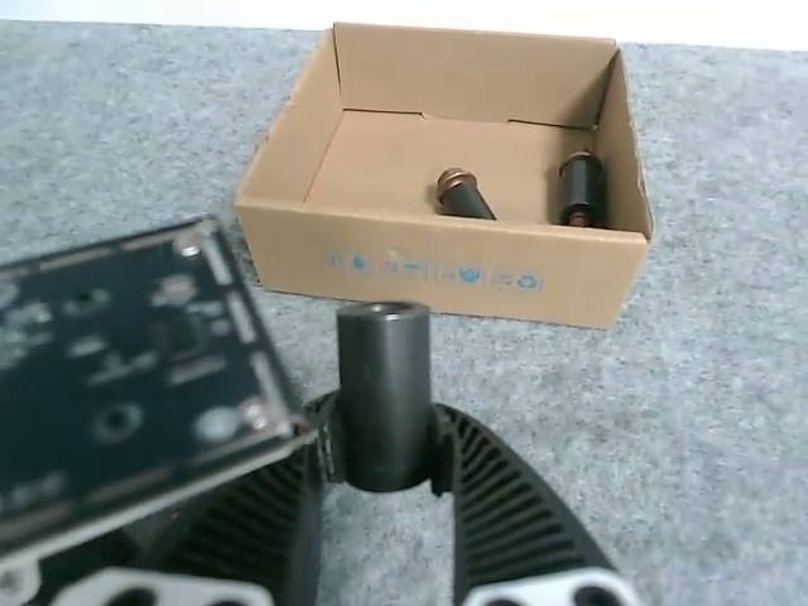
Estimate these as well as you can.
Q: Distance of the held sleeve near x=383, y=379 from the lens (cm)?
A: 11.4
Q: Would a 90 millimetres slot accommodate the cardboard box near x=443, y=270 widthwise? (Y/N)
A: N
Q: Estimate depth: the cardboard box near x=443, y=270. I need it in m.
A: 0.221
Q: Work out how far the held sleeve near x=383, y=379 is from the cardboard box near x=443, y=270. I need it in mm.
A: 111
